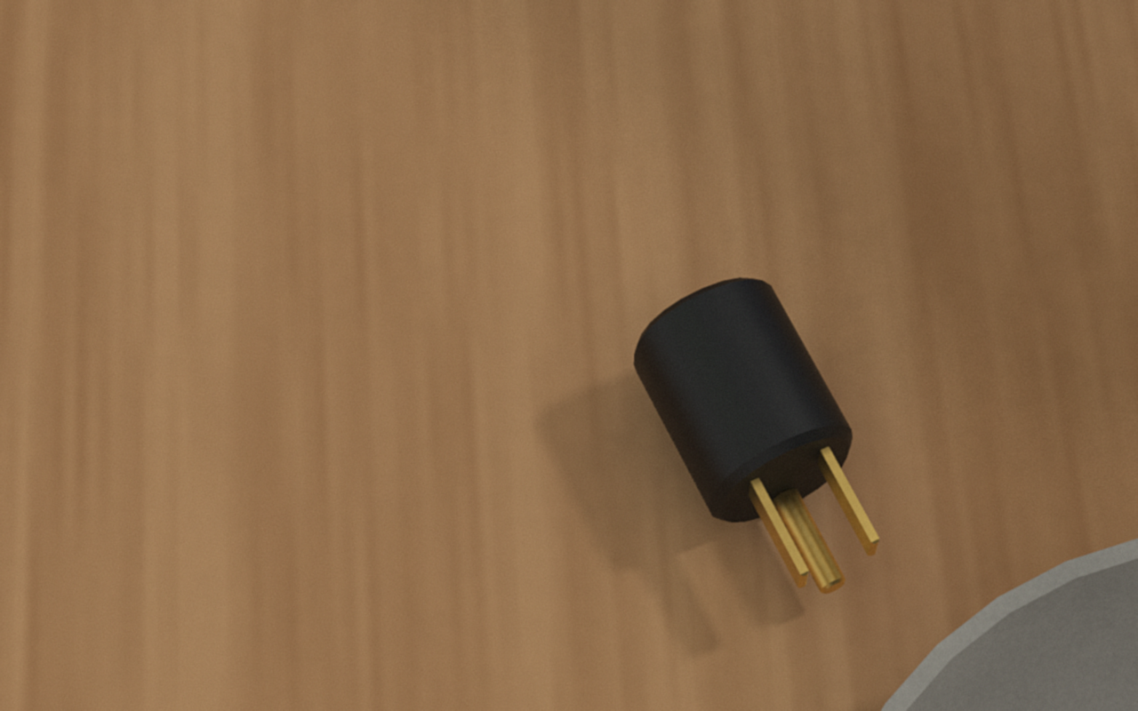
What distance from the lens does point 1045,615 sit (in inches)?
16.24

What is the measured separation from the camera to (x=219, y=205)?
1.587 feet

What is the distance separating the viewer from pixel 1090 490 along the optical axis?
1.506 ft

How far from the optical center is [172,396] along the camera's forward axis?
18.44 inches

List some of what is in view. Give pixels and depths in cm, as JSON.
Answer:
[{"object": "plug", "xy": [752, 419], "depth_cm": 43.4}]

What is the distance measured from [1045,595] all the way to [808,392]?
0.053 m

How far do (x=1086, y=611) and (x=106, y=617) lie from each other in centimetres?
16.2

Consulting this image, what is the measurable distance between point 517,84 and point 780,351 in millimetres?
85

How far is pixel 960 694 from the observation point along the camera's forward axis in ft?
1.350

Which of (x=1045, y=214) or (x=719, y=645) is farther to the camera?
(x=1045, y=214)

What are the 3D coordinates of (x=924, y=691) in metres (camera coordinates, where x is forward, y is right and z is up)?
(0.403, 0.053, -0.050)

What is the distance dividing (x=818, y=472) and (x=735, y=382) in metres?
0.024

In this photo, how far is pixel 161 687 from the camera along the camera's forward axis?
0.447 m

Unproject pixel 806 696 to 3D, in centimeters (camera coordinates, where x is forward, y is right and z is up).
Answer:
(44.5, 3.9, -5.6)

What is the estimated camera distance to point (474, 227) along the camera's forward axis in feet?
1.579

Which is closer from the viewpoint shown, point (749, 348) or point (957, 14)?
point (749, 348)

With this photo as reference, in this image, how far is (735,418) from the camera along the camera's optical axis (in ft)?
1.425

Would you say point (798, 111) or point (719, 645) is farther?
point (798, 111)
